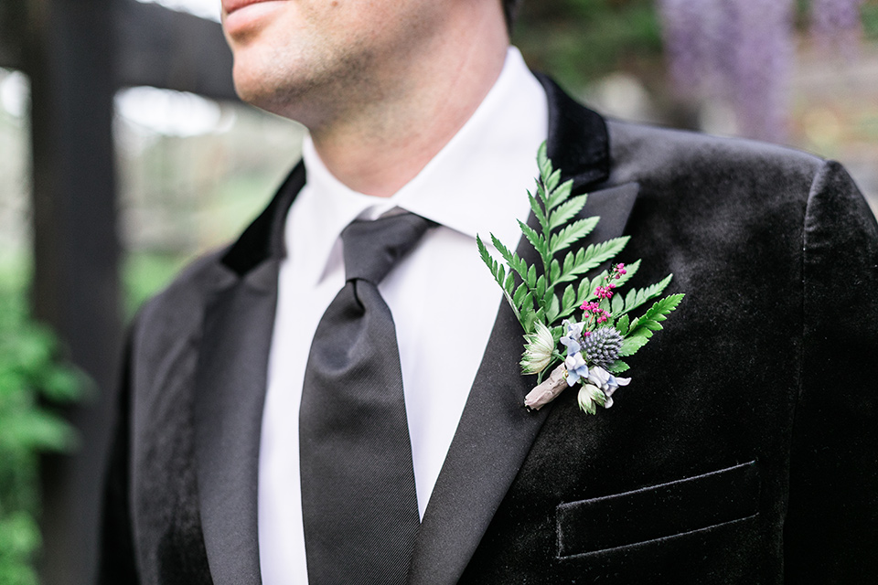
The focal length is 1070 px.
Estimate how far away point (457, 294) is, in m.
0.53
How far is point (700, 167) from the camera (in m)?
0.53
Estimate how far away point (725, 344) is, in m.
0.49
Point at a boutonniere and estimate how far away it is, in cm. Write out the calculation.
Location: (571, 294)
Opposite edges: (540, 146), (604, 406)
Apparent span = sqrt((604 - 540)**2 + (406 - 146)**2) = 268 px
Real span ~ 11.9 cm
Distance from the camera = focal length * real span / apparent span = 1070 * 11.9 / 268 = 47.5 cm
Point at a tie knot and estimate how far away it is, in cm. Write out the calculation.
Location: (380, 244)
Opposite edges: (345, 266), (423, 218)
Apparent span = sqrt((423 - 345)**2 + (266 - 218)**2) = 92 px
Real span ~ 4.6 cm
Distance from the camera = focal length * real span / apparent span = 1070 * 4.6 / 92 = 53.5 cm
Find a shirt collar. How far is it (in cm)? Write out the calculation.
Location: (448, 178)
Opposite edges: (287, 240), (547, 129)
Apparent span = sqrt((547 - 287)**2 + (240 - 129)**2) = 283 px
Real span ~ 14.4 cm
Distance from the camera = focal length * real span / apparent span = 1070 * 14.4 / 283 = 54.4 cm
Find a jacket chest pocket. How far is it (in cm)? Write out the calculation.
Location: (658, 510)
Opposite edges: (557, 536), (758, 486)
Apparent span = sqrt((758 - 557)**2 + (536 - 486)**2) = 207 px
Real span ~ 9.2 cm
Distance from the camera = focal length * real span / apparent span = 1070 * 9.2 / 207 = 47.6 cm
